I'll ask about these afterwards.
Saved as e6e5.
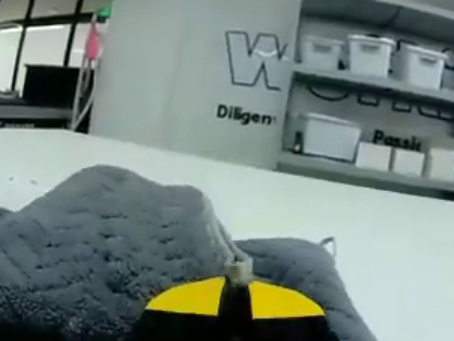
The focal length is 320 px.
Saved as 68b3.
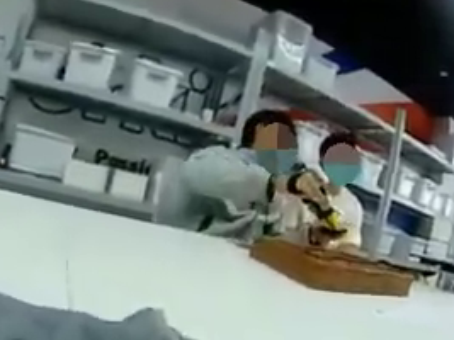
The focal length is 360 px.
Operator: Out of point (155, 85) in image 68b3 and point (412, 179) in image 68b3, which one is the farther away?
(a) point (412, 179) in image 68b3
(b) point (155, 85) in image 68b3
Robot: a
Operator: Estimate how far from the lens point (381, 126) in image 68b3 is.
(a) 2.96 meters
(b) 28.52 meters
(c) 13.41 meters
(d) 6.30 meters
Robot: a
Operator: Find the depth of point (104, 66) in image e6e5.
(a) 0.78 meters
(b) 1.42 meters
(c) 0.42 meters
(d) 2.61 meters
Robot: d
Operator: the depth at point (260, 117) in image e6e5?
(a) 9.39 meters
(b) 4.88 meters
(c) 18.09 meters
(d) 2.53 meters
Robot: d
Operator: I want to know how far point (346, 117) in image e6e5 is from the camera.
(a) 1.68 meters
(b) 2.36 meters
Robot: b
